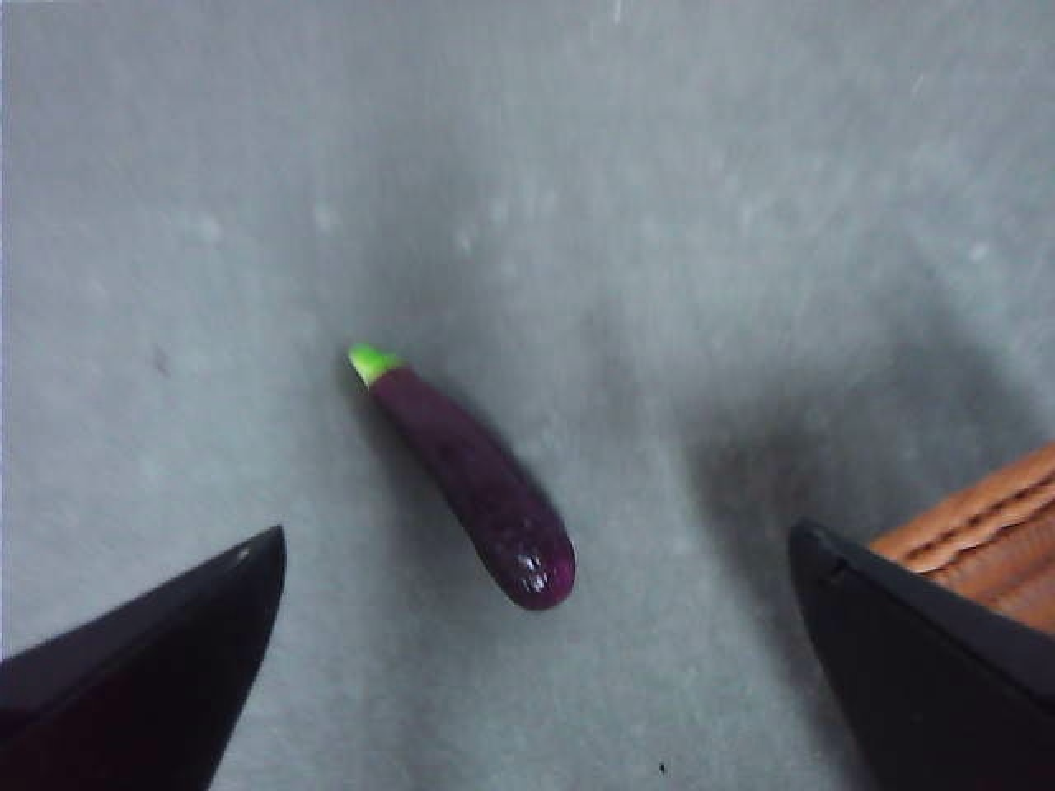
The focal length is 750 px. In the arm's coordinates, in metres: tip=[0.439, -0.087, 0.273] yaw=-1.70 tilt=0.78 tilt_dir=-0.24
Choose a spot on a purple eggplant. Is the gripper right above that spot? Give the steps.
Purple eggplant: pixel (515, 528)
Going straight down, the gripper lands at: (486, 662)
Offset right in the image: about 0.012 m
Offset up in the image: about 0.057 m
Image right, in the arm's axes = (cos(yaw), sin(yaw)) = (cos(-1.70), sin(-1.70)) = (-0.129, -0.992)
Image up, in the arm's axes = (-sin(yaw), cos(yaw)) = (0.992, -0.129)
Move = offset right * image right + offset up * image up = 0.012 * (-0.129, -0.992) + 0.057 * (0.992, -0.129) = (0.055, -0.019) m
New position = tip + move = (0.439, -0.087) + (0.055, -0.019) = (0.494, -0.106) m
Distance to move = sqrt(0.055^2 + (-0.019)^2) = 0.058 m
Lined up (within 0.02 m)? 0.058 >= 0.02, so no
